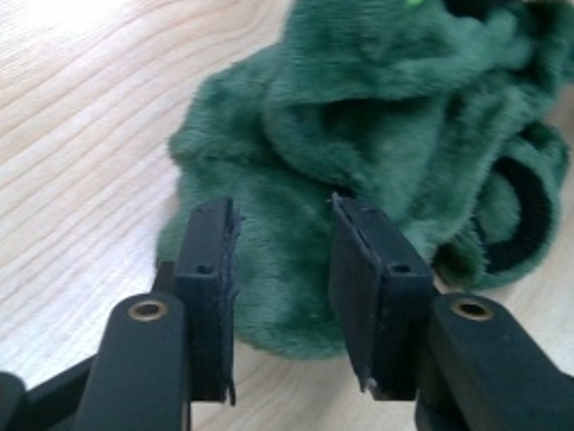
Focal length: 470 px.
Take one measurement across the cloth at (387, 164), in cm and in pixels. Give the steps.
Actual size ~ 13.3 cm
Endpoints: (186, 119), (558, 204)
Size in the image = sqrt((558 - 186)**2 + (204 - 119)**2) = 382 px
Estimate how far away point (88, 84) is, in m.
0.201
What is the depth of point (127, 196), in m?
0.181
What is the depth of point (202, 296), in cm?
7.4
